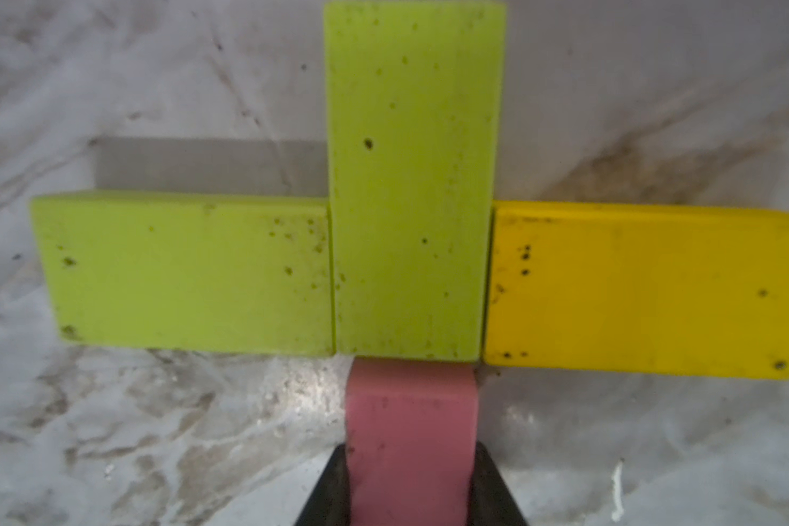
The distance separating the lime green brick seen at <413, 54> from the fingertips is 89 mm.
